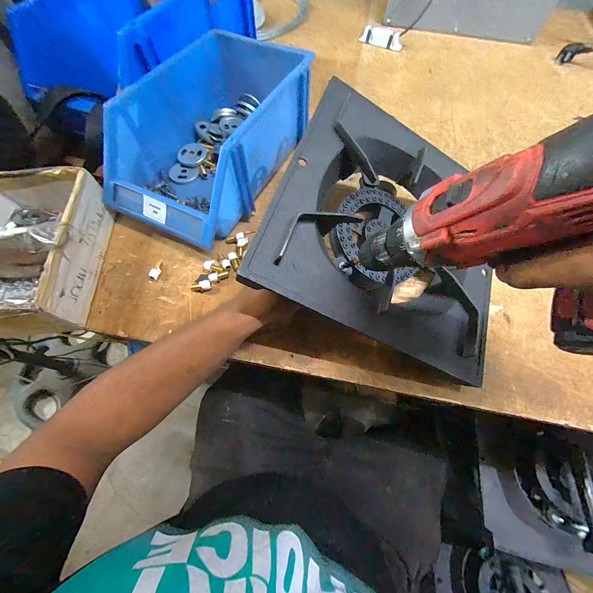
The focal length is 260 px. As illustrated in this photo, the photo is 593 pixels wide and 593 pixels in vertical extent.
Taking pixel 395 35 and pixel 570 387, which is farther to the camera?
pixel 395 35

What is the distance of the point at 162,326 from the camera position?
338 mm

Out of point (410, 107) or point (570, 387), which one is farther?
point (410, 107)

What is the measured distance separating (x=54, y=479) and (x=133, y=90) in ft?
1.495

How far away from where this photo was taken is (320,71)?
0.612 m

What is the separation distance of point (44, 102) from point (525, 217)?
628mm

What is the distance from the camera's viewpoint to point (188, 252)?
0.384 meters

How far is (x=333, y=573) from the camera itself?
255mm

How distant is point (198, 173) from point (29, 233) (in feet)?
0.817

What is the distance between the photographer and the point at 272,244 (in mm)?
240

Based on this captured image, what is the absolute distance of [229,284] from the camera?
367 millimetres

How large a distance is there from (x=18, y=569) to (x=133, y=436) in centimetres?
10.5

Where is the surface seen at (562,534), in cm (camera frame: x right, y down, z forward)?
(49.6, 44.3, 47.5)

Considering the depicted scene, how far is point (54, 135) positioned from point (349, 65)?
2.129 ft

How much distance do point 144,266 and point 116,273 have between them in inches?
1.62

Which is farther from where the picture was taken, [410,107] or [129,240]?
[410,107]

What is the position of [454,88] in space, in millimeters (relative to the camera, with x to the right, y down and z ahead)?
(366, -482, 593)

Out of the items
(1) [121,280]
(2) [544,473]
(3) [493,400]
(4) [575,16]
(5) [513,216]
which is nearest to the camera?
(5) [513,216]

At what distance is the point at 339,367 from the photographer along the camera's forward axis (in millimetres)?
317

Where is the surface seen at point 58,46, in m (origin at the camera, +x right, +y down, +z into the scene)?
(-0.362, -0.380, 0.388)

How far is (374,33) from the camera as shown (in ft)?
2.161

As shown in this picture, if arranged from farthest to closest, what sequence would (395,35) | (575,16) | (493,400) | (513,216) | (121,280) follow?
(575,16), (395,35), (121,280), (493,400), (513,216)

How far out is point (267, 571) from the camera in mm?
202
